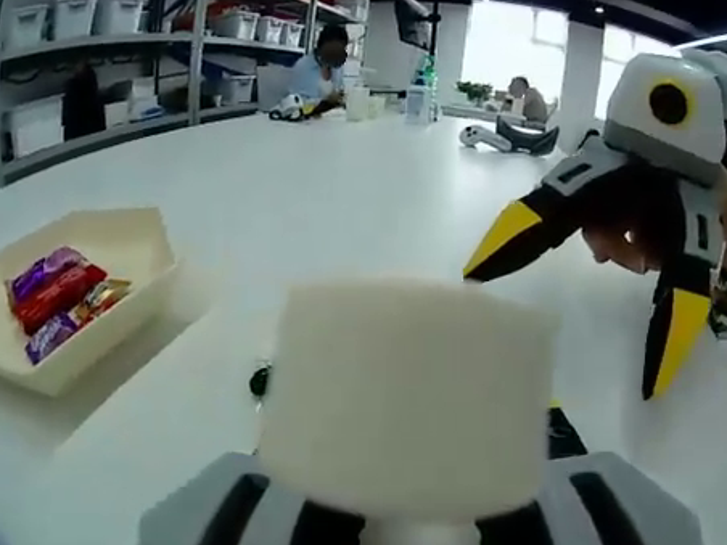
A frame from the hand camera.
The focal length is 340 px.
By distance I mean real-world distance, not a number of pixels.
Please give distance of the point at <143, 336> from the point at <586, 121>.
approx 5.873 metres
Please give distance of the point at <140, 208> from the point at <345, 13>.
approx 4.356 metres
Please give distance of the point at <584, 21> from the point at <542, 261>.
approx 5.942 metres
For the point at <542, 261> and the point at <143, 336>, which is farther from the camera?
That's the point at <542, 261>.
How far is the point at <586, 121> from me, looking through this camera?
Close to 4.131 metres.
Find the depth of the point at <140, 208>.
I'd say 0.243 metres.
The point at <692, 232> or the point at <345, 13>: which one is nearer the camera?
The point at <692, 232> sits closer.
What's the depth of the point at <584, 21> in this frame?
Close to 3.380 metres.
